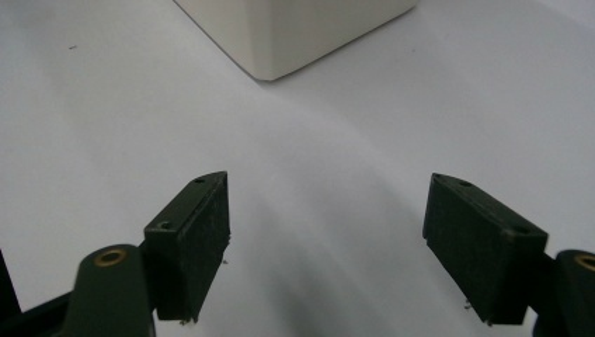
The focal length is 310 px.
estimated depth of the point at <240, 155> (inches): 6.6
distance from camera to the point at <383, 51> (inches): 8.4
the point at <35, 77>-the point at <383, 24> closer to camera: point at <35, 77>
